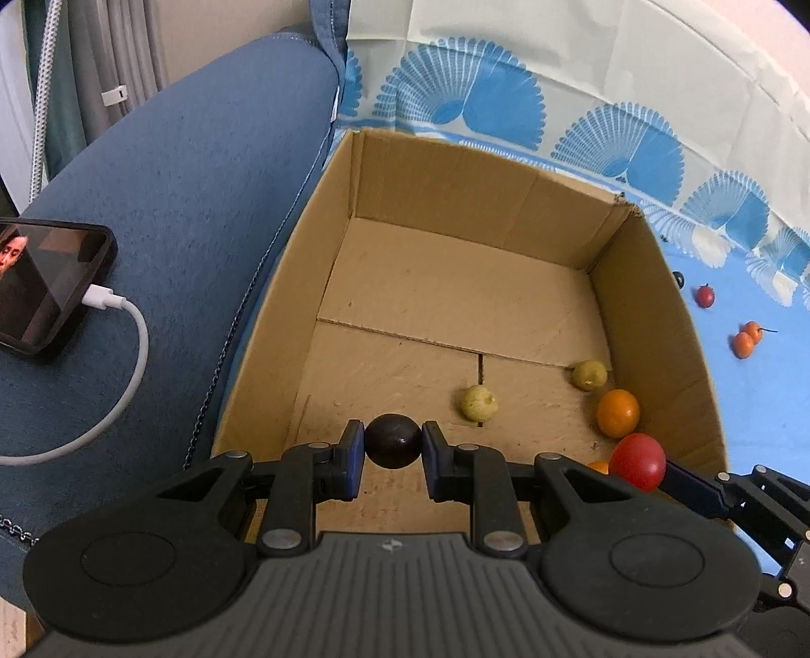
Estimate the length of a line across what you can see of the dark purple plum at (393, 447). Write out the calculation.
Physical size ≈ 2.1 cm
Edges: (393, 413), (393, 469)
Size in pixels = 469 - 413 = 56 px
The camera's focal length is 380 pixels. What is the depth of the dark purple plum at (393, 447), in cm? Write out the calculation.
Distance = focal length × physical size / size in pixels = 380 × 2.1 / 56 = 14.2 cm
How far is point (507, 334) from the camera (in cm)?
30.8
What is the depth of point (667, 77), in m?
0.369
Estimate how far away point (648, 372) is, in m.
0.253
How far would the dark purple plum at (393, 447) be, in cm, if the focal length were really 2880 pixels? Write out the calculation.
Distance = focal length × physical size / size in pixels = 2880 × 2.1 / 56 = 108.0 cm
